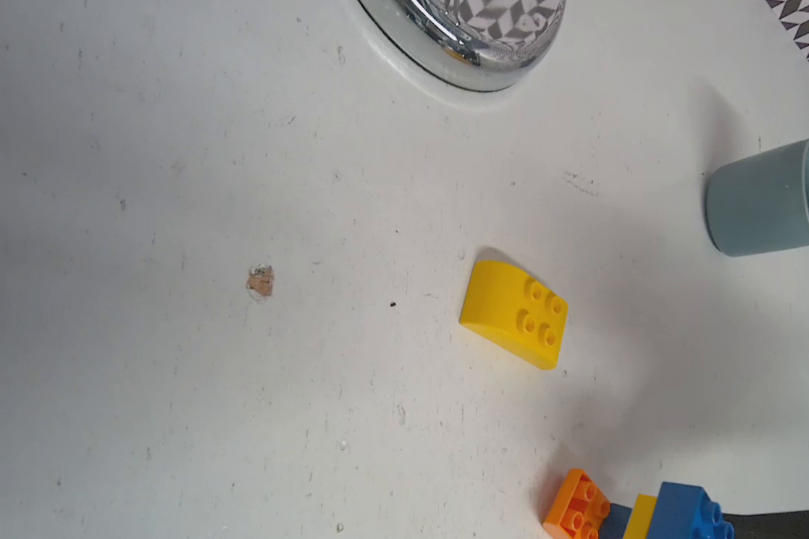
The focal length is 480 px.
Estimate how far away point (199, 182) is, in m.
0.17
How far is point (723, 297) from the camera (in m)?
0.44
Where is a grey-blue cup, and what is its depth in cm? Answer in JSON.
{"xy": [769, 209], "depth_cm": 38.2}
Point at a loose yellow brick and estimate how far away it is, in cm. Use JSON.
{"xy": [513, 317], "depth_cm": 24.1}
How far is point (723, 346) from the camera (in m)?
0.43
